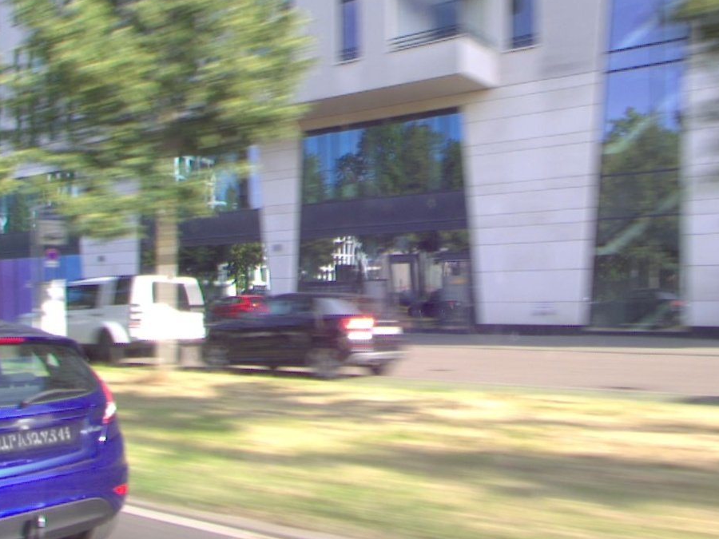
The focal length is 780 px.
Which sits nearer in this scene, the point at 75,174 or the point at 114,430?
the point at 114,430

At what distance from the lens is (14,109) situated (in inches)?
487

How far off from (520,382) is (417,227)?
1279 centimetres

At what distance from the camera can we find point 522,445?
7279 millimetres

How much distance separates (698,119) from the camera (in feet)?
25.7

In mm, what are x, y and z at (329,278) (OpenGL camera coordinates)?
(-1108, -357, -31199)

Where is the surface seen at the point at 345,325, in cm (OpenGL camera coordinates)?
(-22, -92, -1339)

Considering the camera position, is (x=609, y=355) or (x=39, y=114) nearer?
(x=39, y=114)

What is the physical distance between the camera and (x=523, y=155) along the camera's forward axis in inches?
915

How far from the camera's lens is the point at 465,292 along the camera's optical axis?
2464cm

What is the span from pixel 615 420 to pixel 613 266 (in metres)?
17.5

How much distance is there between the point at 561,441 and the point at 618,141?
16138mm

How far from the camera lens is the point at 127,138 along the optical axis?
41.4 feet

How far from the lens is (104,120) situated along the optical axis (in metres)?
12.7

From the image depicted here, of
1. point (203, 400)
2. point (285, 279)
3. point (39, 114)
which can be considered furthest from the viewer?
point (285, 279)

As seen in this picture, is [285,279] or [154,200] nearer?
[154,200]

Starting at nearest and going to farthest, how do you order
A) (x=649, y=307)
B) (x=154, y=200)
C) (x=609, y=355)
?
(x=154, y=200)
(x=609, y=355)
(x=649, y=307)

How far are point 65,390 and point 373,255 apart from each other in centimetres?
2320

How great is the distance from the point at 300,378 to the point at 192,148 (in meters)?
4.23

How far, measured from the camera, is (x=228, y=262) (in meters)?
31.0

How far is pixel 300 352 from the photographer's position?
13.8 meters

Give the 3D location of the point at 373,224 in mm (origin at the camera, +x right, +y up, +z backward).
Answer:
(534, 1447, -26802)

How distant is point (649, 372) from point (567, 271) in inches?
334
